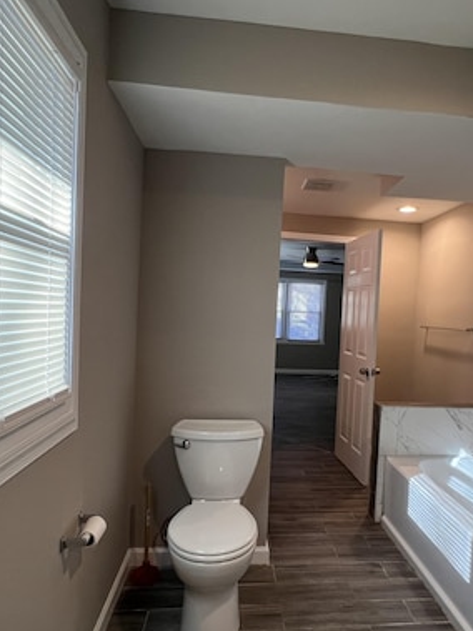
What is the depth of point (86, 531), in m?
1.413
